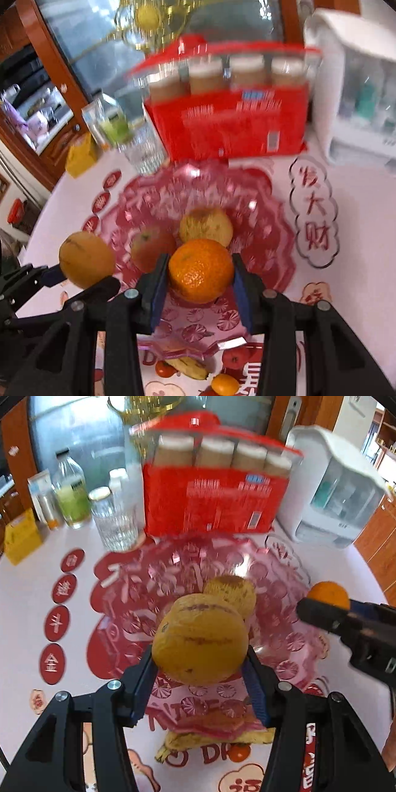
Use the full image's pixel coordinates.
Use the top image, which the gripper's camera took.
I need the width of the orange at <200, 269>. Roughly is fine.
about 4 centimeters
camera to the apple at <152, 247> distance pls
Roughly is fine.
about 24 centimeters
